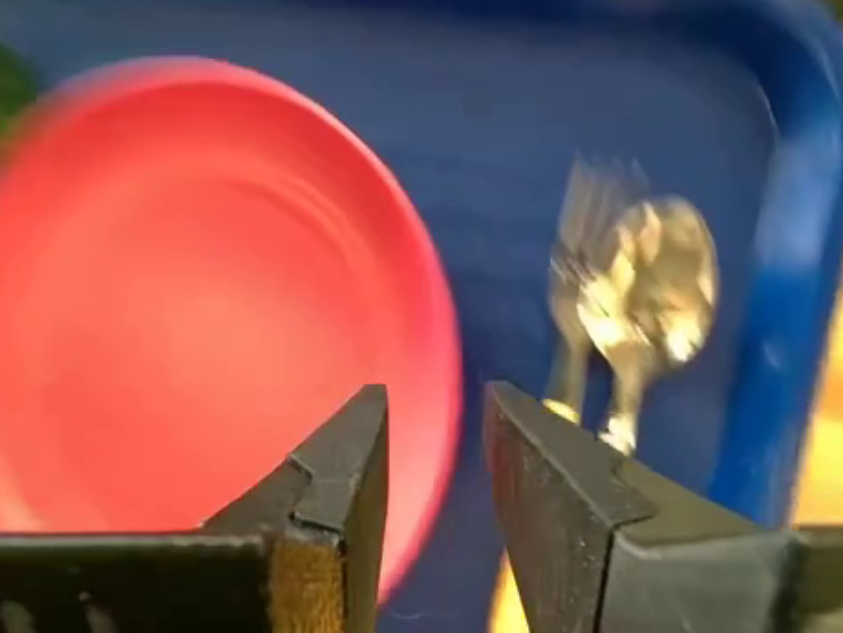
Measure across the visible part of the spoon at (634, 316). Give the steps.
Real size ≈ 4.6 cm
Opposite edges: (583, 291), (699, 349)
Size in the image = √((699 - 583)² + (349 - 291)²) = 130 px
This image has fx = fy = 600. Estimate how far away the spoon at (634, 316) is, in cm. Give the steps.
Depth = focal length × real size / size in the image = 600 × 4.6 / 130 = 21.2 cm
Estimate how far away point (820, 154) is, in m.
0.197
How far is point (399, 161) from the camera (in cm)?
25.0
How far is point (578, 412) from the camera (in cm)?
22.6
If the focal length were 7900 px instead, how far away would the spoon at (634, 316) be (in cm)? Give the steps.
Depth = focal length × real size / size in the image = 7900 × 4.6 / 130 = 279.5 cm
